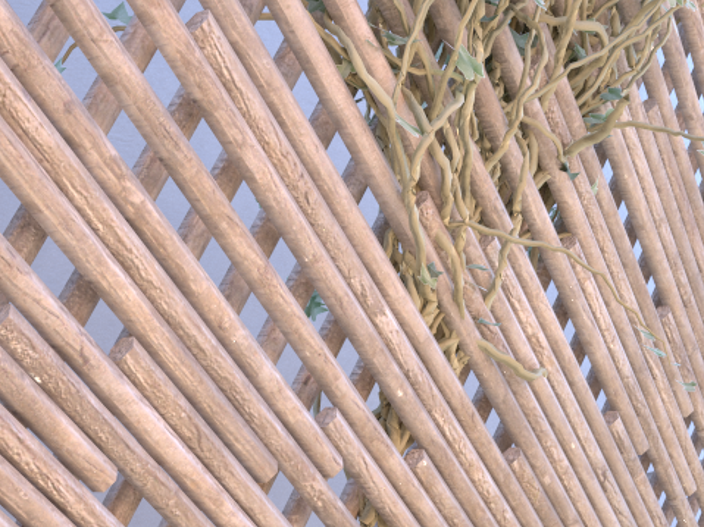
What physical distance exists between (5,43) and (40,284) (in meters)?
0.19

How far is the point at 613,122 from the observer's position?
186 centimetres

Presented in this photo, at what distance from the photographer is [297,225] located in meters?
1.52

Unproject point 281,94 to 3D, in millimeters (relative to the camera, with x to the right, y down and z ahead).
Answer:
(-75, -162, 1524)

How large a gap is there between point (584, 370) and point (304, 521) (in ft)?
9.58

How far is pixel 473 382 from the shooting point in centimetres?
397

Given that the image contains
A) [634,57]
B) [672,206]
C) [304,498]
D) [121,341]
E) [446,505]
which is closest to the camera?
[121,341]

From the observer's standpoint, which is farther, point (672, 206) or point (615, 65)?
point (672, 206)

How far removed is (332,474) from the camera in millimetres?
1540

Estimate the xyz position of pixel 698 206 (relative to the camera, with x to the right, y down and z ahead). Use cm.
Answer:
(59, -9, 234)

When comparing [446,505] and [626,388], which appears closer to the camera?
[446,505]

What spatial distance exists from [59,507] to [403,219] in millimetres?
635

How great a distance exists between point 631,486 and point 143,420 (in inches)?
43.2

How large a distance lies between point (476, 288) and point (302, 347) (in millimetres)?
364

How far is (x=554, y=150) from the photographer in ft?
6.45

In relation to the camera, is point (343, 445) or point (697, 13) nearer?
point (343, 445)

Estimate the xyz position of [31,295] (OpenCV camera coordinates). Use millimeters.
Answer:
(-294, 28, 1228)

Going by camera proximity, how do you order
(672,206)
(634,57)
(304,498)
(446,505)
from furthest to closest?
(672,206)
(634,57)
(446,505)
(304,498)

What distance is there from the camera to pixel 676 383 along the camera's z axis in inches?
89.9

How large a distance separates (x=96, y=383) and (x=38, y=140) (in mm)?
209

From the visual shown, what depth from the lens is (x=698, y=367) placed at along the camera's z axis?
2.35m

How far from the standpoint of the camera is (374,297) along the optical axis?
1.62 meters

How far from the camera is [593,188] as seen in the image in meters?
2.05
